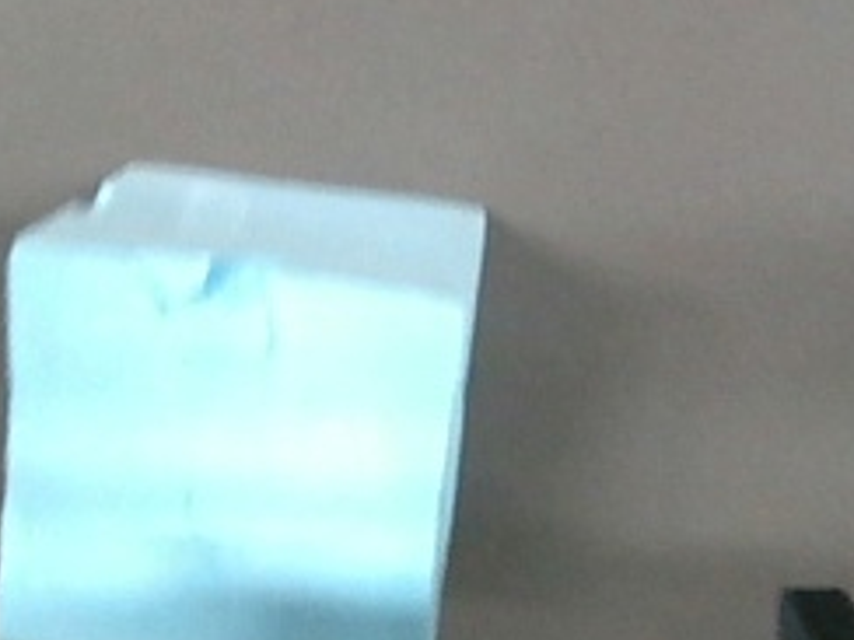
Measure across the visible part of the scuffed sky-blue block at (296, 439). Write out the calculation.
Real size: about 6.0 cm
Endpoints: (13, 406), (458, 459)
Apparent size = sqrt((458 - 13)^2 + (459 - 406)^2) = 448 px
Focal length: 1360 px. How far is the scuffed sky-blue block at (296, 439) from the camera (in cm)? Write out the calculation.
Distance = focal length * real size / apparent size = 1360 * 6.0 / 448 = 18.2 cm
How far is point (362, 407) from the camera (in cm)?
17.9
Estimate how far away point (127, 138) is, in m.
0.229
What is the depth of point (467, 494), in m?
0.238
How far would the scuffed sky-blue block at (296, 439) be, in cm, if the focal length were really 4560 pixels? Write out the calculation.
Distance = focal length * real size / apparent size = 4560 * 6.0 / 448 = 61.1 cm
